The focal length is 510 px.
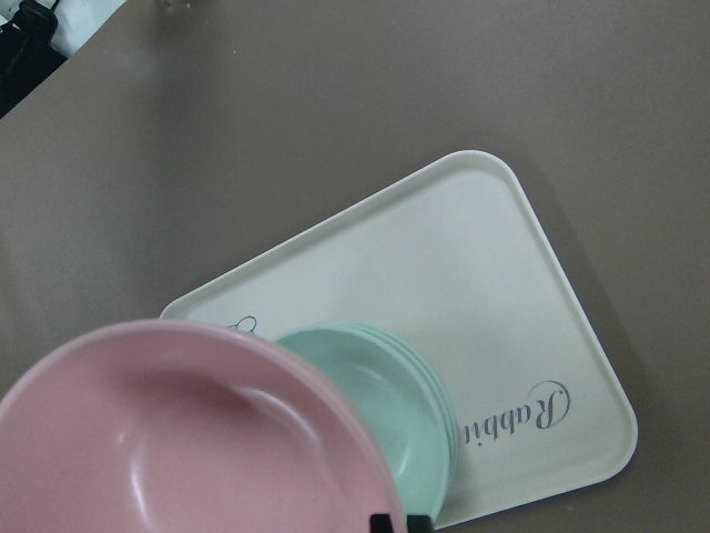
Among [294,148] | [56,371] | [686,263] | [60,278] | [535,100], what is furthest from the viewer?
[60,278]

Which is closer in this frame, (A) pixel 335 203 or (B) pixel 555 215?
(B) pixel 555 215

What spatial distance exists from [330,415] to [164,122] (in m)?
0.34

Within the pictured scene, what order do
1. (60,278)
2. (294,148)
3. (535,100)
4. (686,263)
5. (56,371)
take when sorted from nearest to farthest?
(56,371)
(686,263)
(535,100)
(294,148)
(60,278)

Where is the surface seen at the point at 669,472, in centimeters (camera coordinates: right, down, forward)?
(18.6, 12.3, 30.4)

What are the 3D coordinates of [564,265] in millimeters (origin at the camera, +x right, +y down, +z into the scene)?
(132, 1, 325)

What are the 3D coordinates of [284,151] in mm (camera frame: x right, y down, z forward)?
(-55, -87, 395)

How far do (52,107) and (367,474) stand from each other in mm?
470

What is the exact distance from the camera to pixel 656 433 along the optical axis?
30.6 centimetres

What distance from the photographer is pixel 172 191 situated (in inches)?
16.96

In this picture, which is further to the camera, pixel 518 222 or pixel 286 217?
pixel 286 217

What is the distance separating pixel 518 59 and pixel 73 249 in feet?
1.33

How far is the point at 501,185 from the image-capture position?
337 millimetres

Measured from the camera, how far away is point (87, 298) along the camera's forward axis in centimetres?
46.2

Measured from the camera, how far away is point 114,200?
0.45 m

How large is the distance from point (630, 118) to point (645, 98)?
14 mm

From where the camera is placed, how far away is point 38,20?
0.57 meters

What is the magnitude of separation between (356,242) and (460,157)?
0.308 ft

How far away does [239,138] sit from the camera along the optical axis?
408 mm

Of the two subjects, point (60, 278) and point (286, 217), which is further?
point (60, 278)

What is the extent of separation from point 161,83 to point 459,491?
0.40 m

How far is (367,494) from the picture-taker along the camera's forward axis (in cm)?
18.1

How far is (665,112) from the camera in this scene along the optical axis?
307 millimetres
